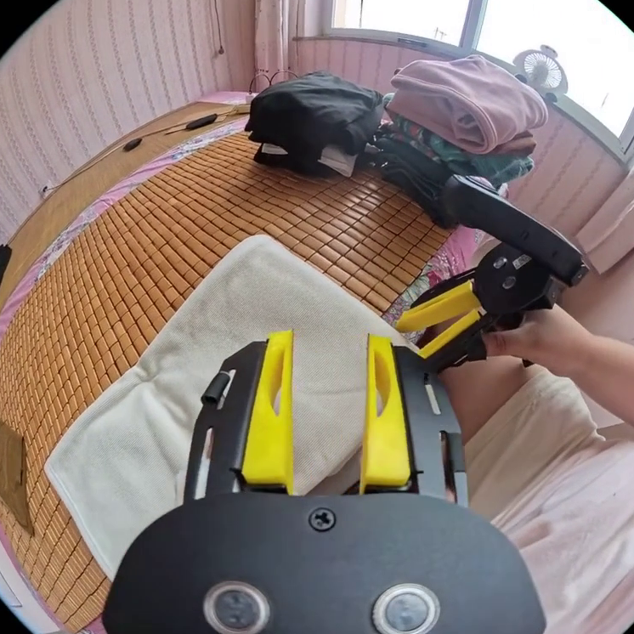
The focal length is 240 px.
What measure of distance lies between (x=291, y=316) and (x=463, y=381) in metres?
0.28

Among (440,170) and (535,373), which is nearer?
(535,373)

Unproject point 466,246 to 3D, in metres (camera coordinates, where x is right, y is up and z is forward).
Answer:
(0.381, 0.187, 0.530)

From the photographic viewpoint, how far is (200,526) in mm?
39

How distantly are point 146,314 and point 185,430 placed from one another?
0.28 m

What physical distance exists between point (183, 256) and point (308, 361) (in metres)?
0.41

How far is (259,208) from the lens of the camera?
0.56 meters

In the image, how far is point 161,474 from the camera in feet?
0.81

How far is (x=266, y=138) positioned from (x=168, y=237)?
377 millimetres

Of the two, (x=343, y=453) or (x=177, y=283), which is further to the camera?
(x=177, y=283)

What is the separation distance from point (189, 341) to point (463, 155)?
0.68 m

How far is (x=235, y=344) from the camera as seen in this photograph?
0.32 metres

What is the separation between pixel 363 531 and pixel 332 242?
504mm

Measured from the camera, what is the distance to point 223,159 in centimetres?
71.7

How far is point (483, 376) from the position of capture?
0.931 feet

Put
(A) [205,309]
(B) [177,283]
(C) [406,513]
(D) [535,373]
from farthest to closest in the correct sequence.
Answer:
(B) [177,283]
(A) [205,309]
(D) [535,373]
(C) [406,513]

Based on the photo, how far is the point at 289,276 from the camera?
0.34m

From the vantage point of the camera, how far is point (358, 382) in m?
0.29

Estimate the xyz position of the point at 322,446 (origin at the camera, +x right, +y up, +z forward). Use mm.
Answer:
(5, -154, 258)

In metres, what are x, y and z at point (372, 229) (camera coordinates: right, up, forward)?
(0.126, 0.204, 0.521)

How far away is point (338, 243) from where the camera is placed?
0.50 m

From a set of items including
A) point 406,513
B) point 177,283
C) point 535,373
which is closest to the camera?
point 406,513

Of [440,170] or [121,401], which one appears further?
[440,170]
